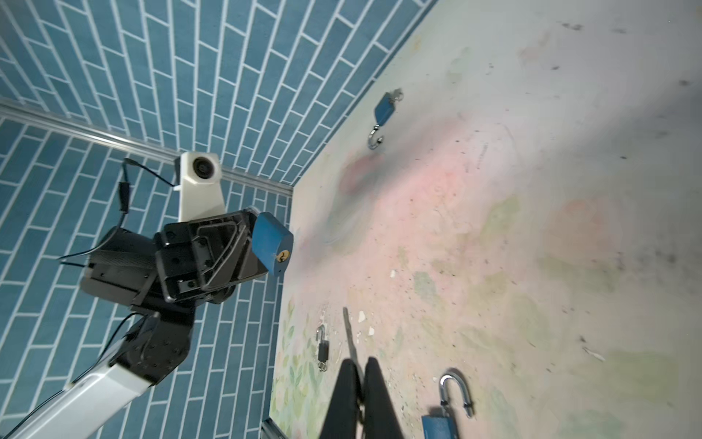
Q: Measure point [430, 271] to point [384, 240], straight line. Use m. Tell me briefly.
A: Close to 0.108 meters.
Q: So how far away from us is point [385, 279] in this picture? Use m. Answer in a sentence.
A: I'd say 0.384 meters.
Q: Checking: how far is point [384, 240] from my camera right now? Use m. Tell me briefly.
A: Around 0.404 meters.
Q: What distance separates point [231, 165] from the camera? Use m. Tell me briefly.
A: Looks like 0.864 meters.
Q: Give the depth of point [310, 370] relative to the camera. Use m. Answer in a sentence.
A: Point [310, 370] sits about 0.541 meters away.
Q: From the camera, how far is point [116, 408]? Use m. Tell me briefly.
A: Around 0.271 meters.
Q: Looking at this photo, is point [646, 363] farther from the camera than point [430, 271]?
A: no
